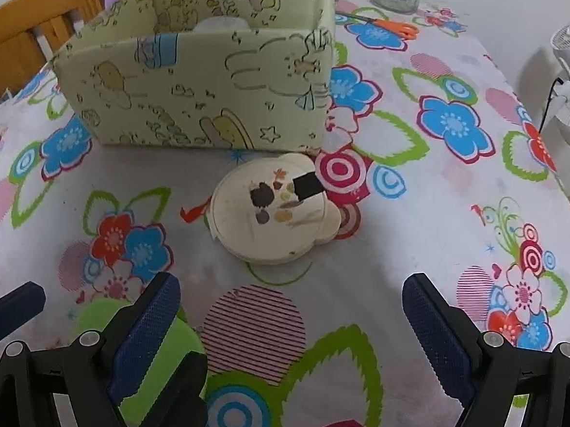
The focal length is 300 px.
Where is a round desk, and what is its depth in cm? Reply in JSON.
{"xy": [463, 201], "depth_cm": 19.6}
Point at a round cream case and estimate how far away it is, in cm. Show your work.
Location: (270, 212)
Opposite edges: (216, 239), (321, 183)
Apparent size = √((321 − 216)² + (239 − 183)²) = 119 px
True size ≈ 7.5 cm
Depth = focal length × true size ÷ apparent size = 300 × 7.5 ÷ 119 = 18.9 cm
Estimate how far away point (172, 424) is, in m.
0.07
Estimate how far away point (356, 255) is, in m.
0.18
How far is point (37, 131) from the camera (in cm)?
25.1
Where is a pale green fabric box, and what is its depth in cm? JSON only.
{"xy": [201, 75], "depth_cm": 15.7}
